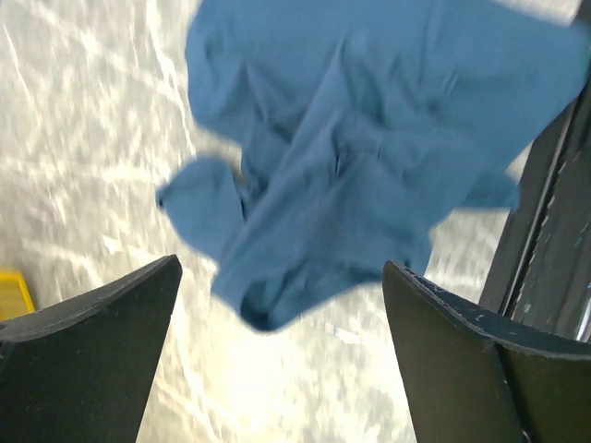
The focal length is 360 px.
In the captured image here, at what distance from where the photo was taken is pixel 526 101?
1.231 ft

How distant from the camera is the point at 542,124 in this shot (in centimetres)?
37.5

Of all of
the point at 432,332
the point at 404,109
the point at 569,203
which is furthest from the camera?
the point at 569,203

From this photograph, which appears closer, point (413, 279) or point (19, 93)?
point (413, 279)

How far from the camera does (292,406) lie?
0.39 metres

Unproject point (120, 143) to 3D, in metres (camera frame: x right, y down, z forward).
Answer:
(-0.217, -0.100, 0.448)

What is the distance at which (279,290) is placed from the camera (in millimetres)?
368

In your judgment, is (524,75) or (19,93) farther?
(19,93)

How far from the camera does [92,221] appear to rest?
0.45m

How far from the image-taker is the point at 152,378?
12.4 centimetres

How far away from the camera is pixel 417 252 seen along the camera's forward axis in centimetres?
32.5

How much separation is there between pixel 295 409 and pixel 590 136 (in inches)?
16.70

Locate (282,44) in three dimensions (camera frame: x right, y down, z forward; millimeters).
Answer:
(-14, -211, 423)

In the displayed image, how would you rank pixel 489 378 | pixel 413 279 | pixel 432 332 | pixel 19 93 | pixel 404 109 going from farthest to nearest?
pixel 19 93 → pixel 404 109 → pixel 413 279 → pixel 432 332 → pixel 489 378

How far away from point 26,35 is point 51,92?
92 millimetres

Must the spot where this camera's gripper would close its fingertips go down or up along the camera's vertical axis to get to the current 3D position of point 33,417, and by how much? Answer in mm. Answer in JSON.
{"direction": "down", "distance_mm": 20}

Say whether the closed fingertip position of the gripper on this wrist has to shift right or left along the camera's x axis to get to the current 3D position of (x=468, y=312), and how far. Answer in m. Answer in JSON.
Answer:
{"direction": "right", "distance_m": 0.050}

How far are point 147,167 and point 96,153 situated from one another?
0.241 feet

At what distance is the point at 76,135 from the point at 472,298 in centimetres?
51.0

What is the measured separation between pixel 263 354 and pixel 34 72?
1.549 feet

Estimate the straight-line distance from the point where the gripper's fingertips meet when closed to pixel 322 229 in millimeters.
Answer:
145

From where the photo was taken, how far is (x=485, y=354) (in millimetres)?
69

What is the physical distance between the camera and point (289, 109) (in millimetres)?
393

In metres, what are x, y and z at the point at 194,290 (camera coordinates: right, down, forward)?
(-0.116, 0.077, 0.420)

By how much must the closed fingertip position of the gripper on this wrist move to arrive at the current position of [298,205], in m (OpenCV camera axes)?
(0.010, -0.034, 0.169)

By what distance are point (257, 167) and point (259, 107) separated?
0.220ft

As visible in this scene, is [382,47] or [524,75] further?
[524,75]
